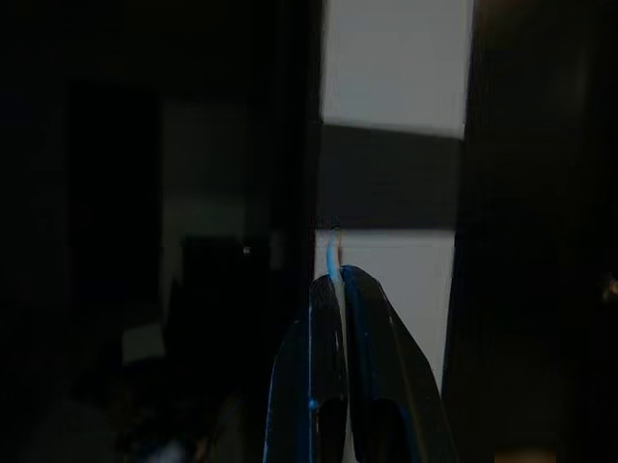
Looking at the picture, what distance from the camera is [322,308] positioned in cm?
8.4

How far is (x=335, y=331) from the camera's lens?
0.077 metres

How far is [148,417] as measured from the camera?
863 millimetres

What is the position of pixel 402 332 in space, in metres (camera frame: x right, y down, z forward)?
(0.020, 0.023, 0.084)

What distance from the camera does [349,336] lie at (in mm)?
76

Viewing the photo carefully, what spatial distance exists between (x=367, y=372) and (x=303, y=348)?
1.3cm

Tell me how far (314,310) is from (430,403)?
0.094 ft

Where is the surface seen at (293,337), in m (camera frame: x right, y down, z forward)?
(-0.003, 0.023, 0.082)

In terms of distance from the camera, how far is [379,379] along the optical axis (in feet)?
0.230

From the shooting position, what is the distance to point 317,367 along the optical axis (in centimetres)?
7.0

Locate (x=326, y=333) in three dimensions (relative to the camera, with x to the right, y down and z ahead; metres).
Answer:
(0.003, 0.021, 0.076)

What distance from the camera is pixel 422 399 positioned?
69 millimetres

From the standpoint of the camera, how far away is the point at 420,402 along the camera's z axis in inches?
2.70

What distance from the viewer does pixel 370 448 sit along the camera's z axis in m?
0.078
